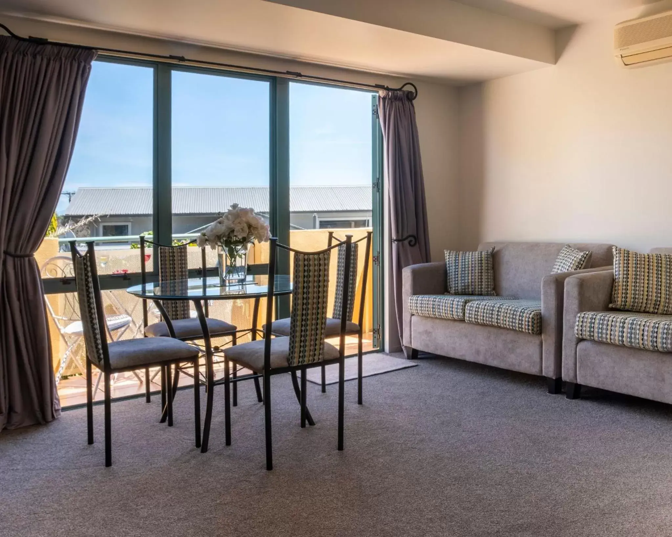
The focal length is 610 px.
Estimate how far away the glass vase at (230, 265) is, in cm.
334.8
